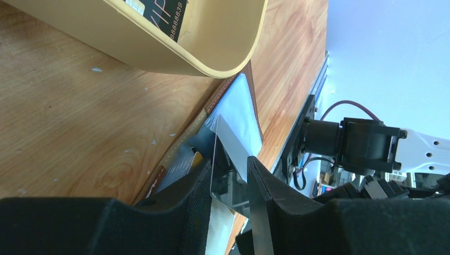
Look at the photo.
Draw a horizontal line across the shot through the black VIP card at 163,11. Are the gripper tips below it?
yes
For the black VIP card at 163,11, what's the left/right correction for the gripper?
left: 2.8 centimeters
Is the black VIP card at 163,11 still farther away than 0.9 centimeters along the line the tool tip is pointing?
yes
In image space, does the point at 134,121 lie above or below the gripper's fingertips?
above
